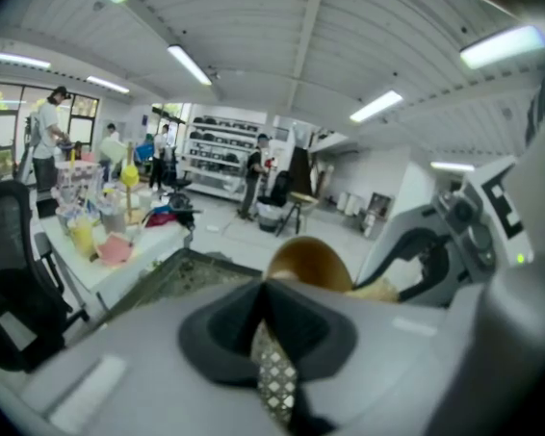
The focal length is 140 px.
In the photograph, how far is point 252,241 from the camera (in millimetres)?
2137

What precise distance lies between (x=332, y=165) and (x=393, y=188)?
2.648 meters

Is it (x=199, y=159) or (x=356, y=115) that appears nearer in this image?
(x=356, y=115)

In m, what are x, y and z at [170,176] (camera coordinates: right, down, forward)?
(-2.058, -0.821, 2.467)

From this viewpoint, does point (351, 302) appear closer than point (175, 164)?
Yes

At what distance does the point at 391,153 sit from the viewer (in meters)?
3.182

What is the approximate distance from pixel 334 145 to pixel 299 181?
1.844 metres

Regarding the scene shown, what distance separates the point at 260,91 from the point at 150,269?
145.22 inches

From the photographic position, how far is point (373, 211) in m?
3.550

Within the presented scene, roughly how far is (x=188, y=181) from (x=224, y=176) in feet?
2.951

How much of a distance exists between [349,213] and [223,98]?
490.2cm

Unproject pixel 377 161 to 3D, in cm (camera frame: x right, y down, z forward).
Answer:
(314.1, -161.4, 360.8)

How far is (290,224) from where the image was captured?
3099 millimetres

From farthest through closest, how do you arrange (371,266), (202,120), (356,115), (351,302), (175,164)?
1. (202,120)
2. (175,164)
3. (356,115)
4. (371,266)
5. (351,302)

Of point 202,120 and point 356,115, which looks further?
point 202,120

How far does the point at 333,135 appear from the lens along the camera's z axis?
4.145 m

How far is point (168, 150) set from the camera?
2.407 meters

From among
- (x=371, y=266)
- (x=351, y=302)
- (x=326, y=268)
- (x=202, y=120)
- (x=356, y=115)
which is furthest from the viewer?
(x=202, y=120)

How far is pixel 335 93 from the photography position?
78.16 inches

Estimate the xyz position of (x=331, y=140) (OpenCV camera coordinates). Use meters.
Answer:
(1.984, -2.529, 4.226)

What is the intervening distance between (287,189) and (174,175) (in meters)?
2.413

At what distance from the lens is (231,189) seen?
132.68 inches

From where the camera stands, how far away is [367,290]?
9.7 cm
